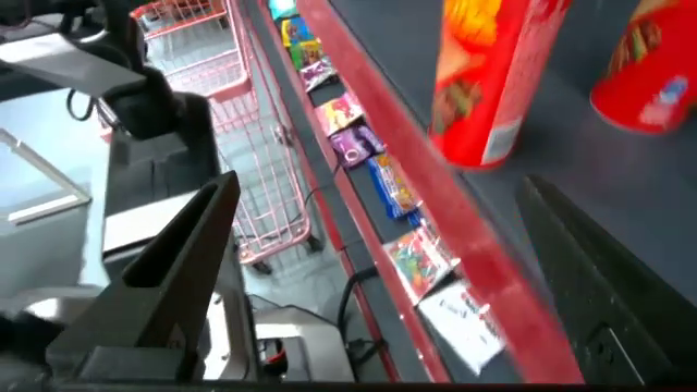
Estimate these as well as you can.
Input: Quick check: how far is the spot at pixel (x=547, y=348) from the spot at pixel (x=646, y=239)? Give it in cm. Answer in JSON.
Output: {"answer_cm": 9.8}
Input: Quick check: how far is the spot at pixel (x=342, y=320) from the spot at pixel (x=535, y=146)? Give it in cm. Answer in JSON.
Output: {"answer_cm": 96.2}
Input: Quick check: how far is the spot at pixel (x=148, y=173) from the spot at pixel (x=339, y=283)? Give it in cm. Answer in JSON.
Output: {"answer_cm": 86.0}
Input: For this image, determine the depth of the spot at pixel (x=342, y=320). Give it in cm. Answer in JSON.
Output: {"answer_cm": 112.4}
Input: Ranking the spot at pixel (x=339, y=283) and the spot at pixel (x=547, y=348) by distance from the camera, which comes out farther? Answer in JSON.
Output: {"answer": "spot at pixel (x=339, y=283)"}
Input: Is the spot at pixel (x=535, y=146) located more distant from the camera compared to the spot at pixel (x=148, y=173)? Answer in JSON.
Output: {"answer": false}
